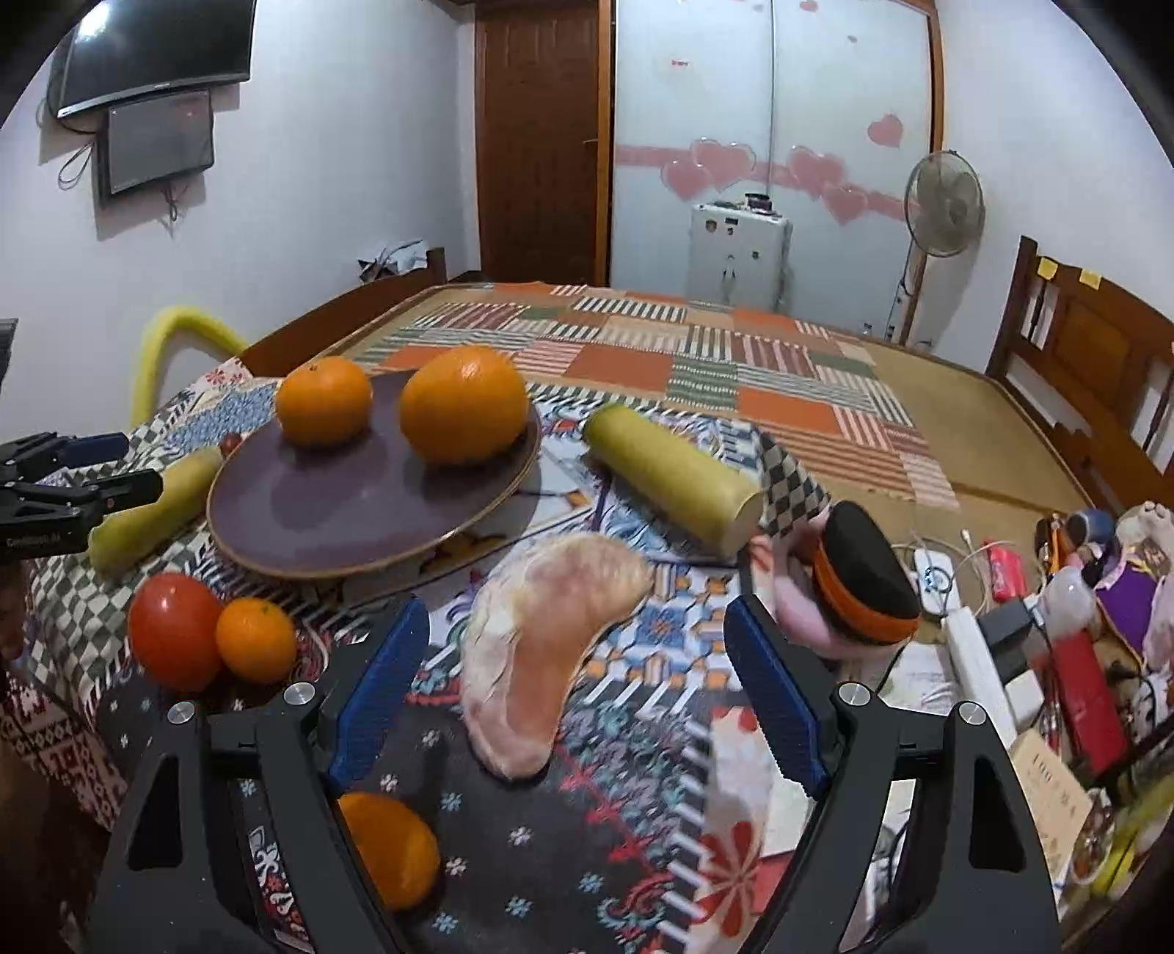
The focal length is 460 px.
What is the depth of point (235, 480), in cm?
21.2
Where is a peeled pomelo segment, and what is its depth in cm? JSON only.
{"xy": [540, 614], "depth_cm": 15.2}
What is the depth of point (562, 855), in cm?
10.2
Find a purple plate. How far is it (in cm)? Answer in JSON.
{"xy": [365, 505], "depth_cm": 21.3}
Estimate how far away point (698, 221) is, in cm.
143.2
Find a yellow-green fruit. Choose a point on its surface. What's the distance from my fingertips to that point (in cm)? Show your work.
Where the fingertips would meet: at (577, 613), depth ≈ 12.9 cm
Yellow-green fruit: at (703, 494), depth ≈ 18.8 cm
Ahead = object depth - fingertip depth = 18.8 - 12.9 = 5.9 cm
Right of the fingertips ≈ 5.4 cm
Down from the fingertips ≈ -3.3 cm
Straight-line distance = sqrt(ahead^2 + right^2 + down^2) = sqrt(5.9^2 + 5.4^2 + (-3.3)^2) = 8.7 cm
